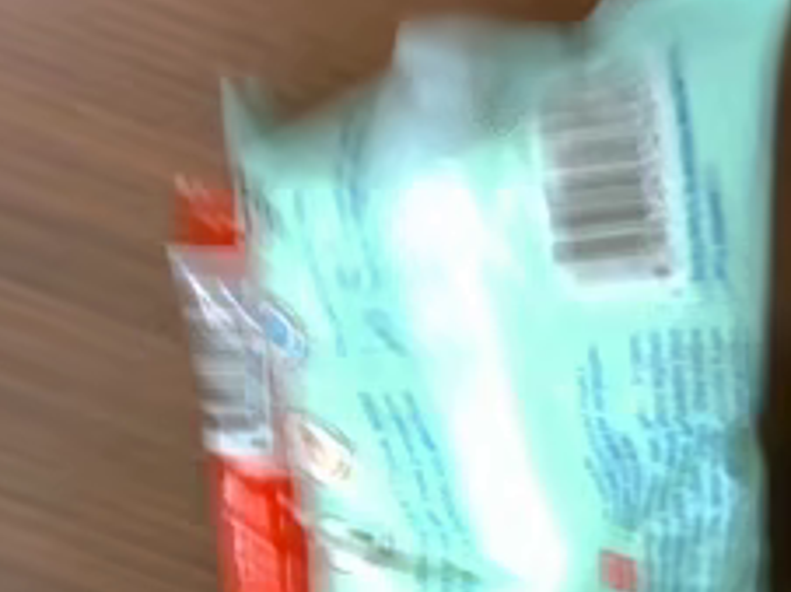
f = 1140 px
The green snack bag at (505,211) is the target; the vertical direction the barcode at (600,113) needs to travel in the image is down.
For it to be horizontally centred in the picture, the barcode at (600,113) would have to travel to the left.
